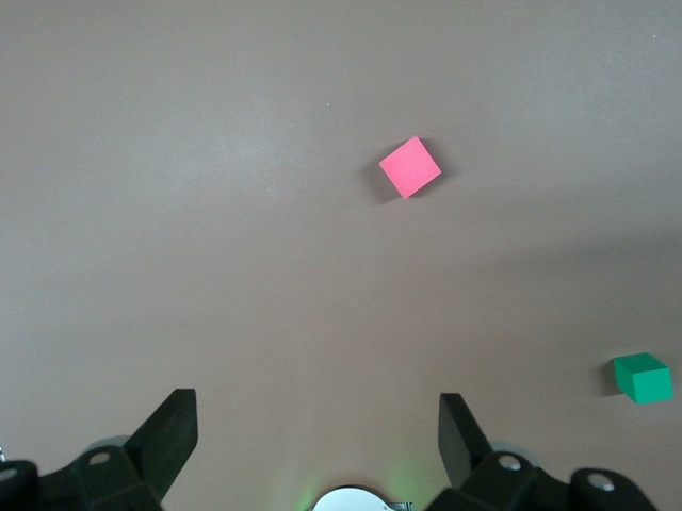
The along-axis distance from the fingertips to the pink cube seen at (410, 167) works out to 40 cm.
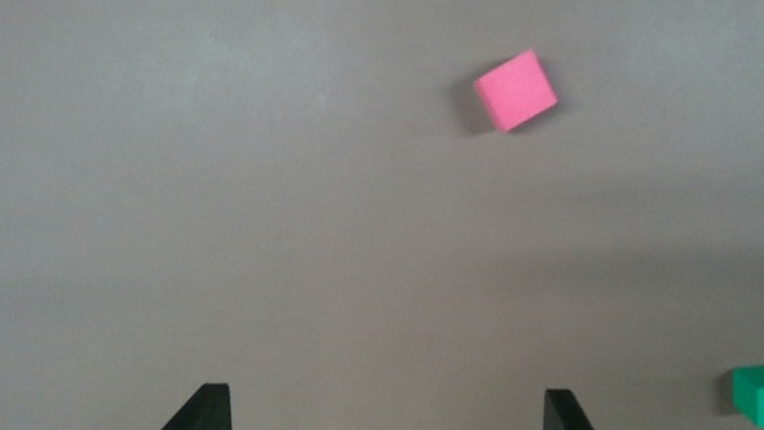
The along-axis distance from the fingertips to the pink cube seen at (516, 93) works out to 39 cm.
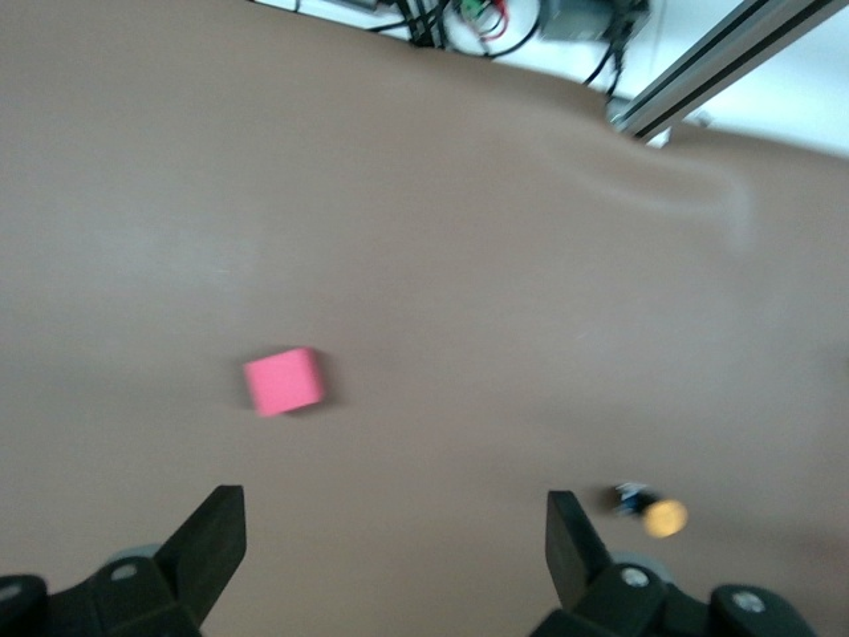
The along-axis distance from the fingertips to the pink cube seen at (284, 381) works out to 38 cm.
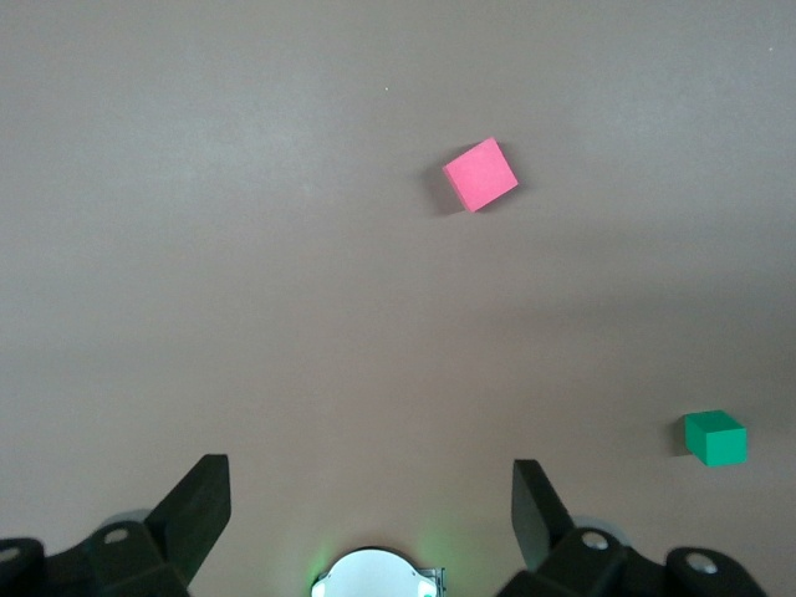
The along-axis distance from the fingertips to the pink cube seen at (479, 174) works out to 38 cm.
